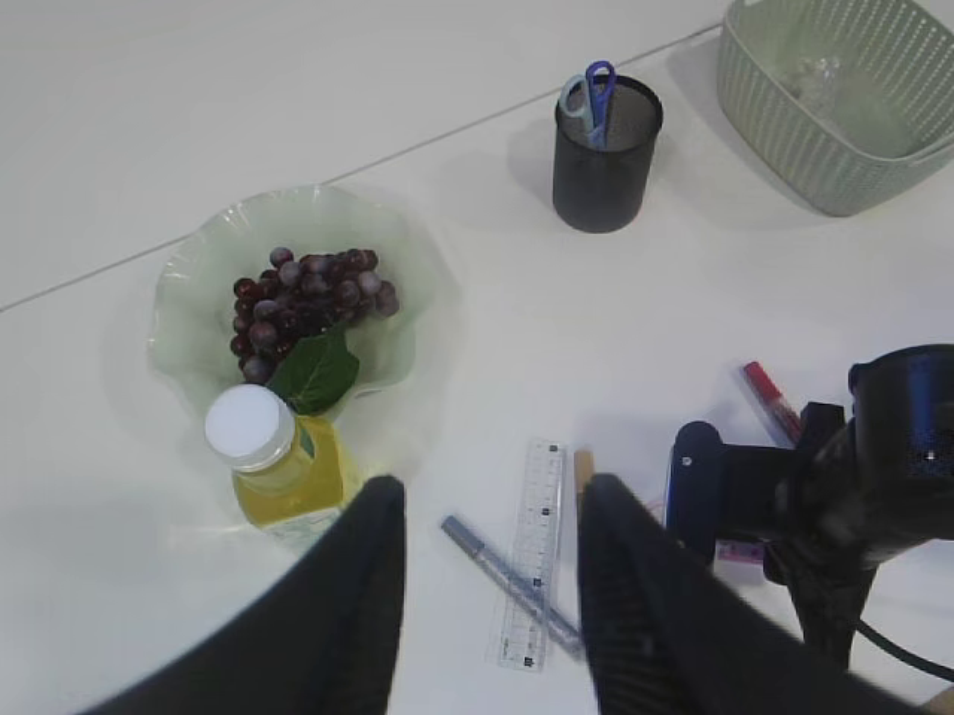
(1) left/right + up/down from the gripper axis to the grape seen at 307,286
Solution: 13.1 cm to the left / 8.9 cm down
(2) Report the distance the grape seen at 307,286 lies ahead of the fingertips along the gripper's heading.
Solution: roughly 41.3 cm
